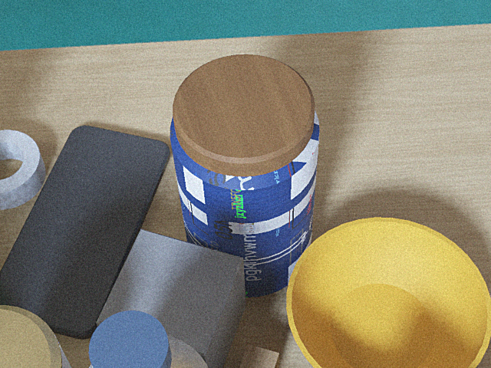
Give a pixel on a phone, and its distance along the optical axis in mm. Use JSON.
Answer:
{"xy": [83, 228], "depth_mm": 538}

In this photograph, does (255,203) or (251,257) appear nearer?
(255,203)

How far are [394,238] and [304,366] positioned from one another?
94mm

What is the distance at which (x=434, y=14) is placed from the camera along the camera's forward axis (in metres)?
1.897

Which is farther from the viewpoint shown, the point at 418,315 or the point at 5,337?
the point at 418,315

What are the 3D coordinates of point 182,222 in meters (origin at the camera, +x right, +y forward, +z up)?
(-0.042, 0.548, -0.026)

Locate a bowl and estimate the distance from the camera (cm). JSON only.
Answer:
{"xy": [388, 299], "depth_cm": 50.7}

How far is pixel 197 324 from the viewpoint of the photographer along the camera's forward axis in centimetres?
43.8

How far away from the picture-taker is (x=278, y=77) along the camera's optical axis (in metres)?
0.428

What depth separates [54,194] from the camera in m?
0.553

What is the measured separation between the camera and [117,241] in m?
0.531

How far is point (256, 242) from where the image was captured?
0.455 metres

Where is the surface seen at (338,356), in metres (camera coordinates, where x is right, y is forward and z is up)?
(0.055, 0.486, -0.101)

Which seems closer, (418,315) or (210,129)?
(210,129)

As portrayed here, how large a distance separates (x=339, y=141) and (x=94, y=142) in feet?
0.561

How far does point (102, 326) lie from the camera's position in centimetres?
31.7

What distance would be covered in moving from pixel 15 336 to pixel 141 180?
0.665 ft

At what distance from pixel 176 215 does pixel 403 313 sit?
160 millimetres

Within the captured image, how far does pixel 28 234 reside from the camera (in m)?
0.536
